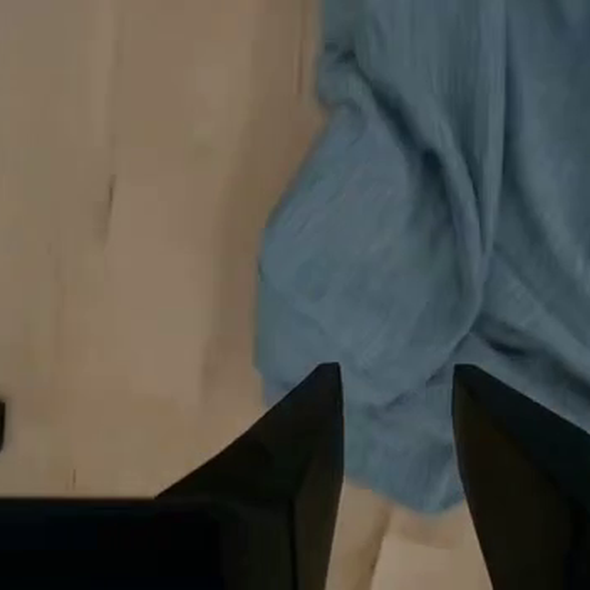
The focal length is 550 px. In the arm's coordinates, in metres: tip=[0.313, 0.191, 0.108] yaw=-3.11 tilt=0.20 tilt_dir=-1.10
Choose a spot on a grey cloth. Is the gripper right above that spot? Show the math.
Grey cloth: pixel (577, 215)
Going straight down, the gripper lands at: (398, 291)
Gap right in the image ≈ 0.067 m
Gap up in the image ≈ 0.029 m
Image right, in the arm's axes = (cos(yaw), sin(yaw)) = (cos(-3.11), sin(-3.11)) = (-1.000, -0.032)
Image up, in the arm's axes = (-sin(yaw), cos(yaw)) = (0.032, -1.000)
Move = gap right × image right + gap up × image up = 0.067 × (-1.000, -0.032) + 0.029 × (0.032, -1.000) = (-0.066, -0.031) m
New position = tip + move = (0.313, 0.191) + (-0.066, -0.031) = (0.247, 0.160) m
Length of the move = √((-0.066)² + (-0.031)²) = 0.073 m
Lined up (within 0.02 m)? 0.073 ≥ 0.02, so no
